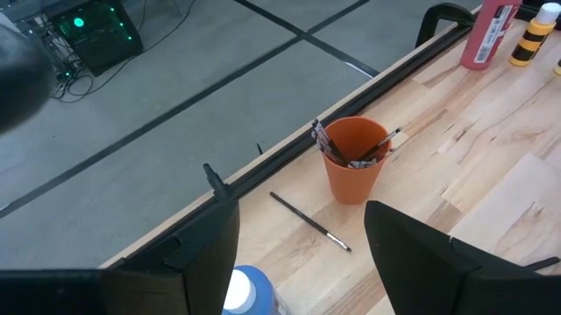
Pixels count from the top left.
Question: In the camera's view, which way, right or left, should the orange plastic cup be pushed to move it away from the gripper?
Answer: right

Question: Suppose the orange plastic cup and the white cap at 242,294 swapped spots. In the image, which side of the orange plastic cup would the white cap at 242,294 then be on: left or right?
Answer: right

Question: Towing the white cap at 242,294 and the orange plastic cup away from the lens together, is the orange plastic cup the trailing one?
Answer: no

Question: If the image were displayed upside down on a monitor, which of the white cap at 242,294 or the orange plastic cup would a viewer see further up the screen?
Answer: the white cap

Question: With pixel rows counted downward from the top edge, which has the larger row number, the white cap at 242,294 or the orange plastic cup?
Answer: the white cap

